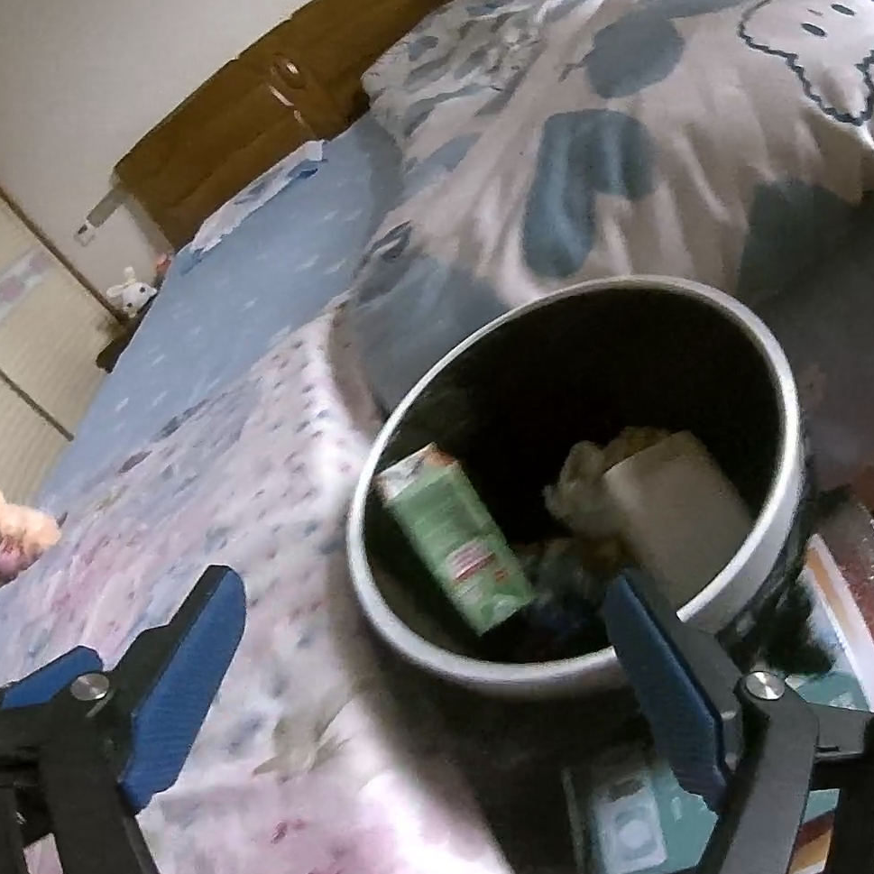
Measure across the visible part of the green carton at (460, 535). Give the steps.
Actual size ≈ 3.8 cm
Edges: (421, 561), (491, 515)
Size in the image = √((491 − 421)² + (561 − 515)²) = 84 px
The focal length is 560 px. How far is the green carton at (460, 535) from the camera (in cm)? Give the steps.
Distance from the camera = focal length × actual size ÷ size in the image = 560 × 3.8 ÷ 84 = 25.3 cm
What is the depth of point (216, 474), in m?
0.43
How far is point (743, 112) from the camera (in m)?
0.27
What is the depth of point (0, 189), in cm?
202.9
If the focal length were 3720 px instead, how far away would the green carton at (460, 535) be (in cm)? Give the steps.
Distance from the camera = focal length × actual size ÷ size in the image = 3720 × 3.8 ÷ 84 = 168.3 cm
